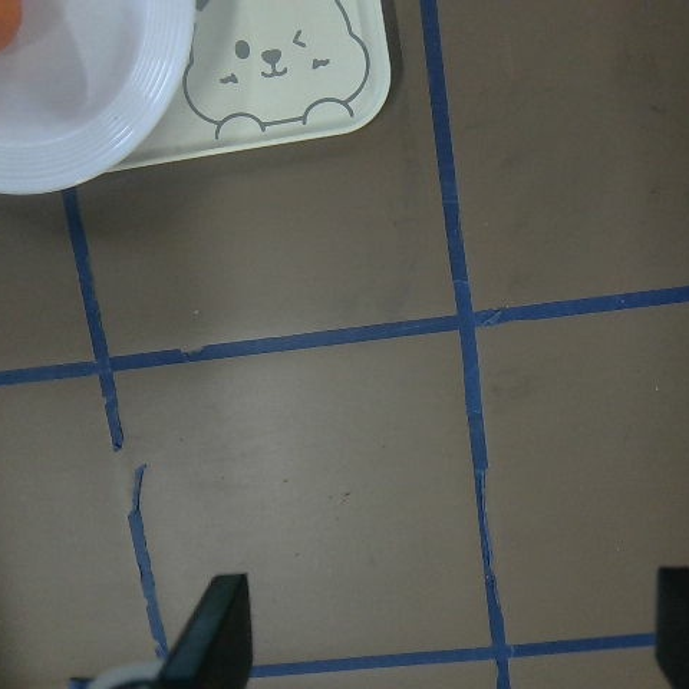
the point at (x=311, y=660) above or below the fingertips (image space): below
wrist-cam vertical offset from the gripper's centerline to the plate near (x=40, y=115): 17.3 cm up
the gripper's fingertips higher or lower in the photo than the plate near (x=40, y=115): lower
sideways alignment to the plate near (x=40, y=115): 23.9 cm left
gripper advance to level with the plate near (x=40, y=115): 28.1 cm
